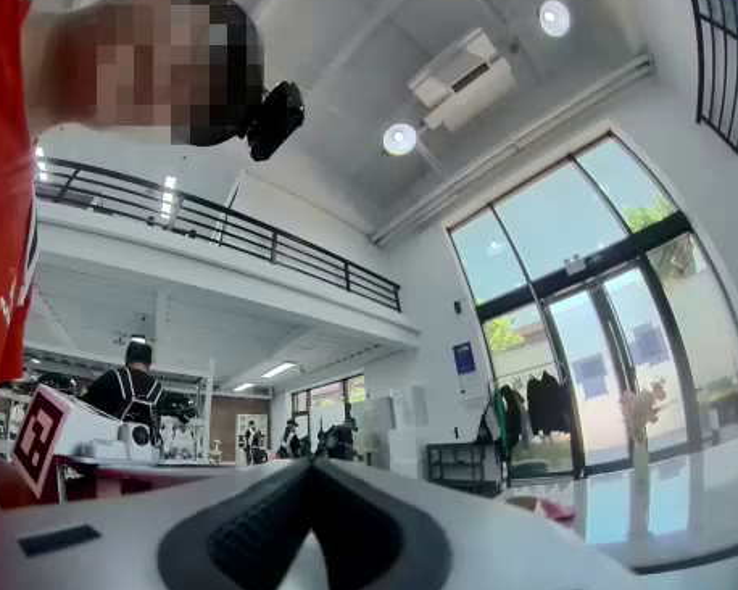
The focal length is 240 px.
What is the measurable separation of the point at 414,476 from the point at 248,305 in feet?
10.739

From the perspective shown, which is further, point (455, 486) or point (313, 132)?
point (313, 132)

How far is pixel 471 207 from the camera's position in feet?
14.586

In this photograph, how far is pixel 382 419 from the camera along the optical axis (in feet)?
12.402

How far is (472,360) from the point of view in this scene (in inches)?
138.03

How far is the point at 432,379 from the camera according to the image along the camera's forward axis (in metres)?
3.846

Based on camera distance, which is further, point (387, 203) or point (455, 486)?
point (387, 203)

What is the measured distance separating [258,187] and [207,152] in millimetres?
1641

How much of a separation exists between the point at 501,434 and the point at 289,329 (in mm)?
3316

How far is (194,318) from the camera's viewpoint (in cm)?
282.2

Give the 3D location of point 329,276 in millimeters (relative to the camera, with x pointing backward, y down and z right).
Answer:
(-3844, -301, -614)

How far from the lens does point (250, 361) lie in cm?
451.9

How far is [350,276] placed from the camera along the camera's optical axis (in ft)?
13.747

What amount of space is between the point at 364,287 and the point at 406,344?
1173mm

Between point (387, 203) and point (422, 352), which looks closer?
point (422, 352)

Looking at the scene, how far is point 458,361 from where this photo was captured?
11.955ft

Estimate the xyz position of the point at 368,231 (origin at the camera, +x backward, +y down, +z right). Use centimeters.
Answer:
(-526.4, -135.6, 0.3)

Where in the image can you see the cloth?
(553,506)
